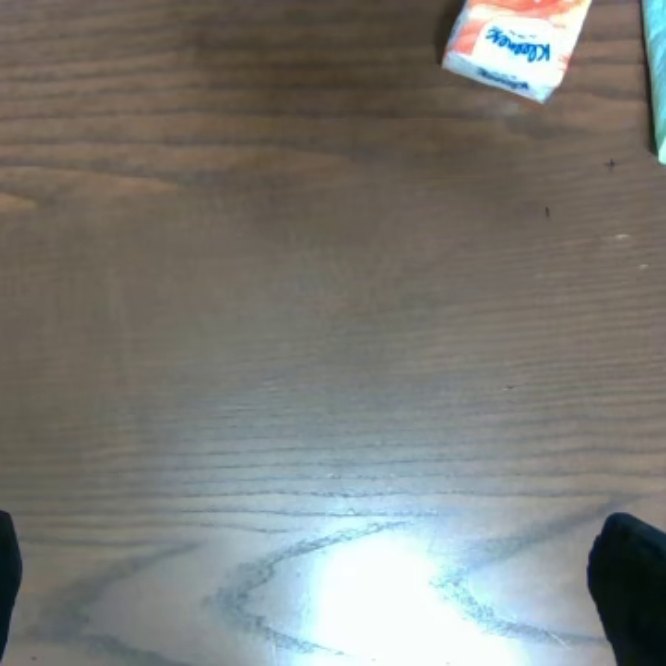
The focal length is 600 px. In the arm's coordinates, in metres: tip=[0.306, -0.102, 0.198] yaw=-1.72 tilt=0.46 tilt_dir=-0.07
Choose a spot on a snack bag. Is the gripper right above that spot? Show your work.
Snack bag: pixel (511, 43)
Going straight down, the gripper lands at: (314, 402)
Gap right in the picture ≈ 0.086 m
Gap up in the picture ≈ 0.166 m
Picture right, in the arm's axes = (cos(yaw), sin(yaw)) = (cos(-1.72), sin(-1.72)) = (-0.149, -0.989)
Picture up, in the arm's axes = (-sin(yaw), cos(yaw)) = (0.989, -0.149)
Move = gap right × picture right + gap up × picture up = 0.086 × (-0.149, -0.989) + 0.166 × (0.989, -0.149) = (0.151, -0.110) m
Target = tip + move = (0.306, -0.102) + (0.151, -0.110) = (0.457, -0.212) m
Length of the move = √(0.151² + (-0.110)²) = 0.187 m
Lined up (within 0.02 m)? 0.187 ≥ 0.02, so no
